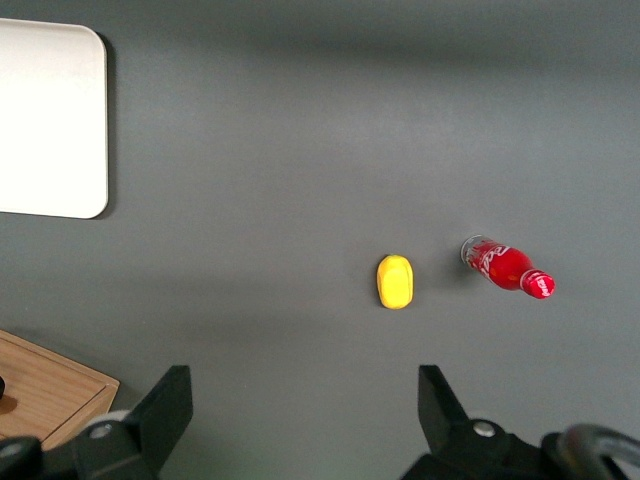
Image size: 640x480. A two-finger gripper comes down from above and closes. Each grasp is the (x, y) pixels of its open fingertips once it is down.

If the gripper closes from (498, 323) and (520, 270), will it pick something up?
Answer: No

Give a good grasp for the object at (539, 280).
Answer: [[512, 304], [538, 251]]

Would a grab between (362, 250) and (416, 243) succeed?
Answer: No

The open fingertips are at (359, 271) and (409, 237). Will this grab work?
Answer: No

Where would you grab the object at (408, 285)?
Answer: [[370, 280], [415, 278]]

